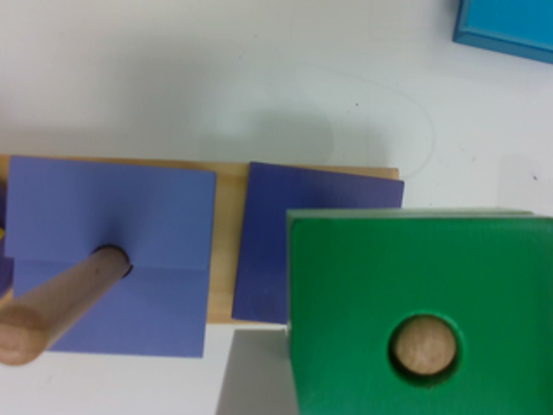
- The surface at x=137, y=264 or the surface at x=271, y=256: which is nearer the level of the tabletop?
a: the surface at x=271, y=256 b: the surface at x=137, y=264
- a
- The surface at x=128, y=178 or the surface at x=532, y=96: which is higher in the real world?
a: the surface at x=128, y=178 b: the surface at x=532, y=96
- a
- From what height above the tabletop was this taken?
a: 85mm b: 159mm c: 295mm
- c
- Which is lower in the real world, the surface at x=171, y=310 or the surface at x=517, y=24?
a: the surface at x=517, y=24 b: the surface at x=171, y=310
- a
